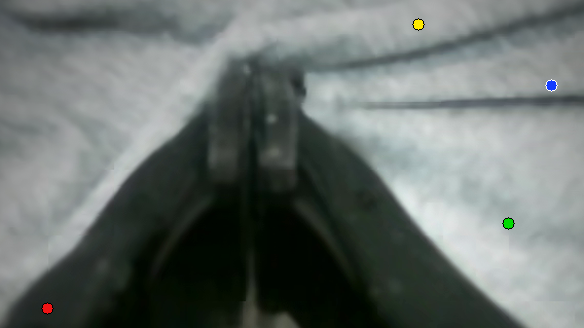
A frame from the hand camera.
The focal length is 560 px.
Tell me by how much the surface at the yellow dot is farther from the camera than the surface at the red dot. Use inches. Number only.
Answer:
2.1
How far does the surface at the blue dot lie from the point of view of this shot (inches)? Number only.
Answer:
4.8
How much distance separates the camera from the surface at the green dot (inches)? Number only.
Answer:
4.9
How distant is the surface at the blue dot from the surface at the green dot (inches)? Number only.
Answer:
1.2
